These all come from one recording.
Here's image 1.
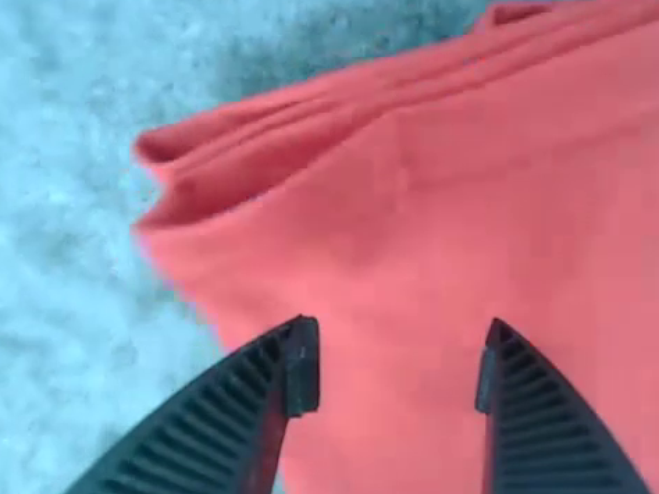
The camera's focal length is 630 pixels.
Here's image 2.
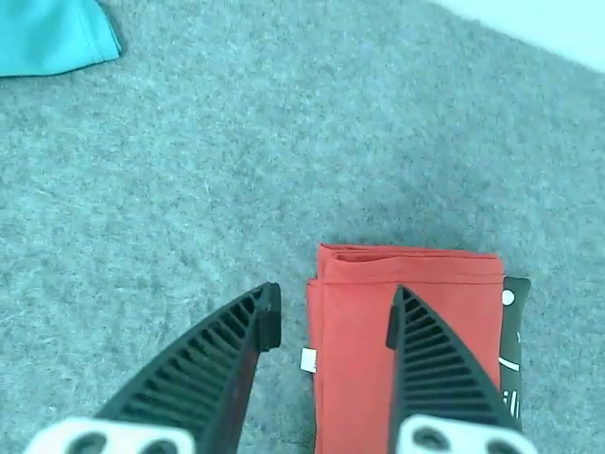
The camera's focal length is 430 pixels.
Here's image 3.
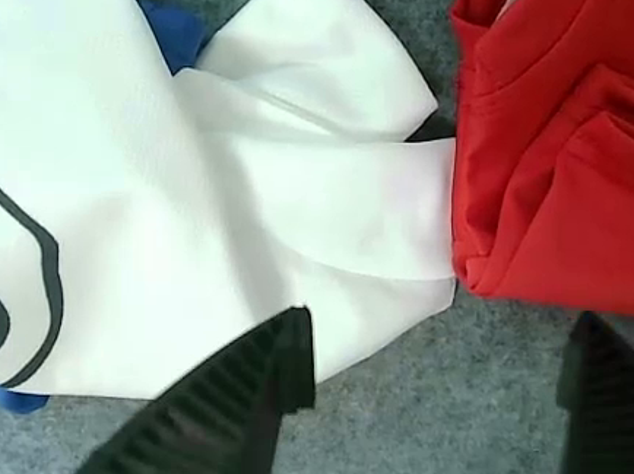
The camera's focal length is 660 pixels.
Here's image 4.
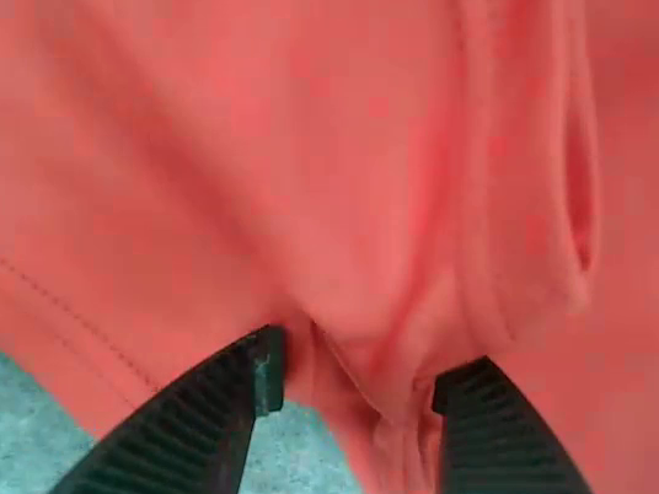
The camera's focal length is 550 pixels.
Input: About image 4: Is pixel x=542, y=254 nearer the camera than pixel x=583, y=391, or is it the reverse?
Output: pixel x=542, y=254
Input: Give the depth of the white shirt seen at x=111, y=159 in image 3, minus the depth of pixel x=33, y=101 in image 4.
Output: 6.7 centimeters
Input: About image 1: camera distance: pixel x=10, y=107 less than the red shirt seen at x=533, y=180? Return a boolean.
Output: false
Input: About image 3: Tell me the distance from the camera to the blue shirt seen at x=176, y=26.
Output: 19.2 centimeters
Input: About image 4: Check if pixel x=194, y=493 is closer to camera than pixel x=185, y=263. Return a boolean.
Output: true
